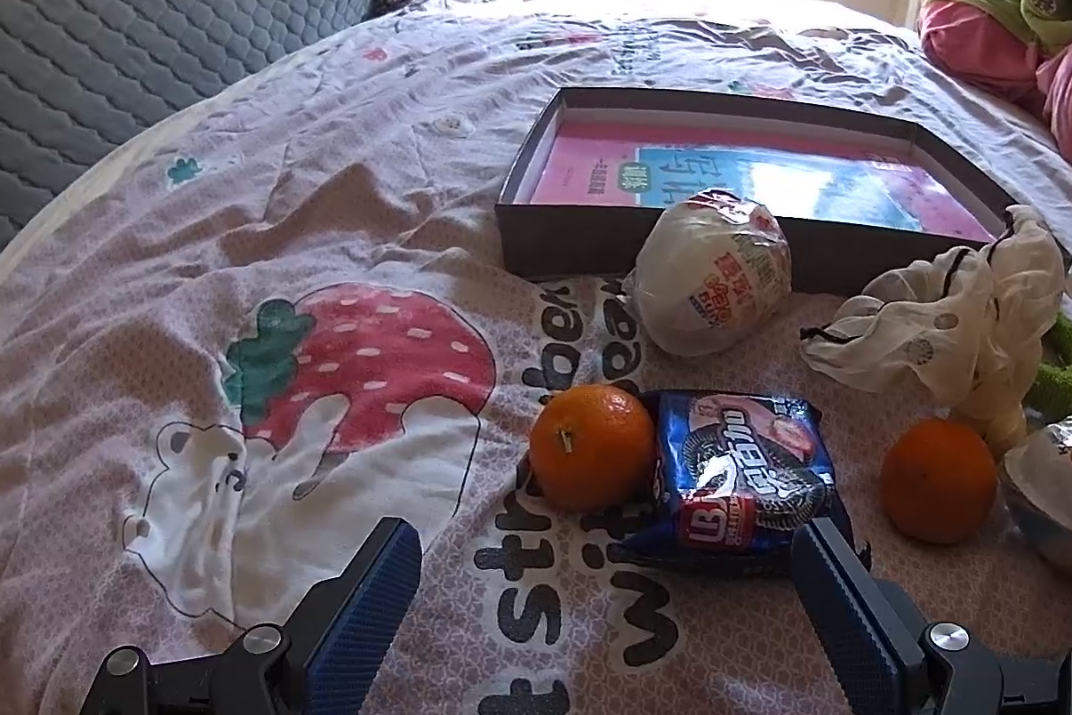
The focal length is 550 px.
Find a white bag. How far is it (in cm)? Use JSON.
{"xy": [710, 275], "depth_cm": 17.0}
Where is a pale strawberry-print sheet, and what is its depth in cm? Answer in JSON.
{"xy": [266, 334], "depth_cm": 19.5}
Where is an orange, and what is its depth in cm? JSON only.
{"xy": [938, 471], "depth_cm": 14.2}
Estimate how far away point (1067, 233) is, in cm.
32.5
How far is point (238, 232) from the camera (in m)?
0.257
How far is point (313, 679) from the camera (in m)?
0.062
